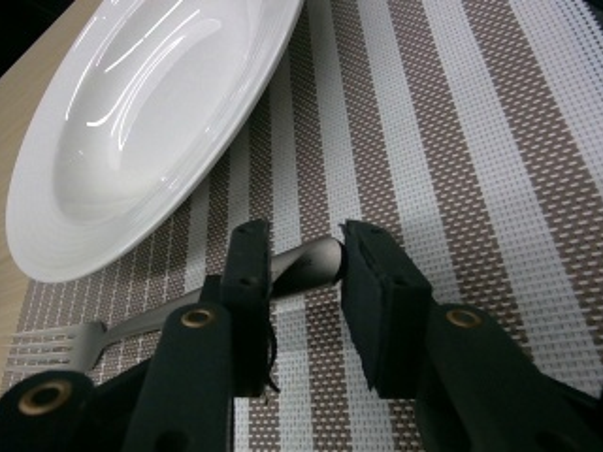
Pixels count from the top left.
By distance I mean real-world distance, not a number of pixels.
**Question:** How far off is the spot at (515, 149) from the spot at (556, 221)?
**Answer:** 2.3 centimeters

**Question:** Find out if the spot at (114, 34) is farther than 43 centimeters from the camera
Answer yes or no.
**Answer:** No

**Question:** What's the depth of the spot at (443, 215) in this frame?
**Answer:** 11.6 centimeters

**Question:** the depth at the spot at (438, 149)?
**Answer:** 12.4 centimeters

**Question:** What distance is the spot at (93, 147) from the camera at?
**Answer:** 23.8 centimeters

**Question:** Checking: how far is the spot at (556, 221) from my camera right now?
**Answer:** 10.0 centimeters

